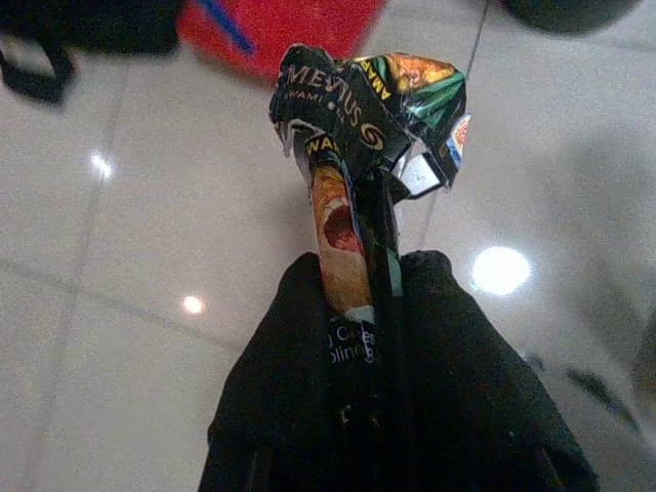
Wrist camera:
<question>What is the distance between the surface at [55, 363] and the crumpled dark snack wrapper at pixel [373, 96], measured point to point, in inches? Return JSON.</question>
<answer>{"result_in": 33.6}</answer>
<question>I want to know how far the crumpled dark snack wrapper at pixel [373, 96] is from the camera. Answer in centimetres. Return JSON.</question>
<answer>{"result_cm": 10.6}</answer>
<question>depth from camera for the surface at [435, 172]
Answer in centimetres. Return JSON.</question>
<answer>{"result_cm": 12.7}</answer>
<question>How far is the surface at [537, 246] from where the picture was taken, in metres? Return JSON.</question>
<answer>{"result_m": 0.578}</answer>
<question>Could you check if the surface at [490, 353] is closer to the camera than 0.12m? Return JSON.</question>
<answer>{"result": true}</answer>
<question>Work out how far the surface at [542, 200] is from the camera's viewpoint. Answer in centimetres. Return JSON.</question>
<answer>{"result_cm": 57.5}</answer>
